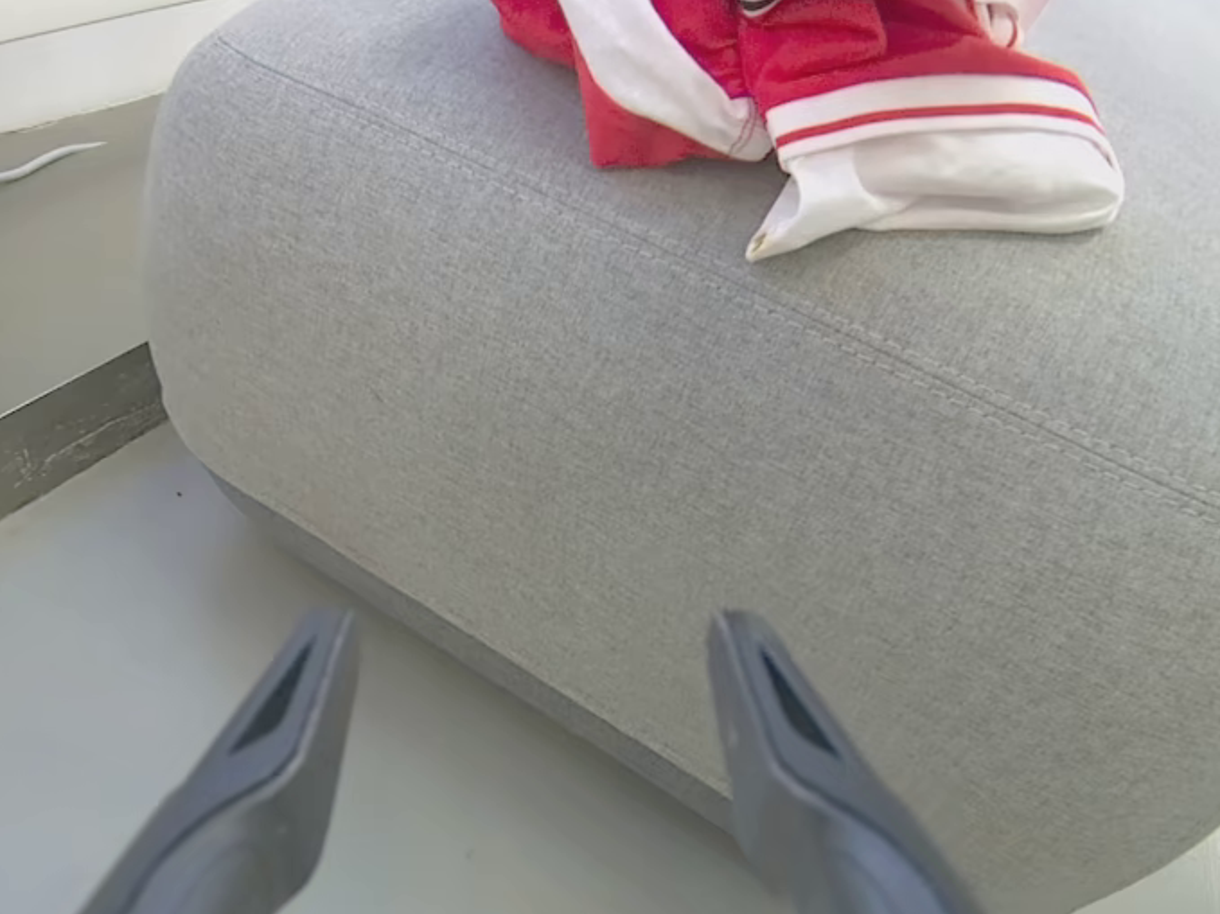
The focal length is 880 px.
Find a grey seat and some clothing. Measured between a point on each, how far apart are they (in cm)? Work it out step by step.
Grey seat: at (978, 449), depth ≈ 29.2 cm
Clothing: at (857, 72), depth ≈ 28.0 cm
Gap in the image plane ≈ 12.9 cm
Depth gap = 29.2 − 28.0 = 1.2 cm
Distance = √(gap in the image plane² + depth gap²) = √(12.9² + 1.2²) = 13.0 cm
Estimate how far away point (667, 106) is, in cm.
29.4
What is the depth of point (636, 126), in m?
0.31
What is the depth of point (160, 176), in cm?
40.9
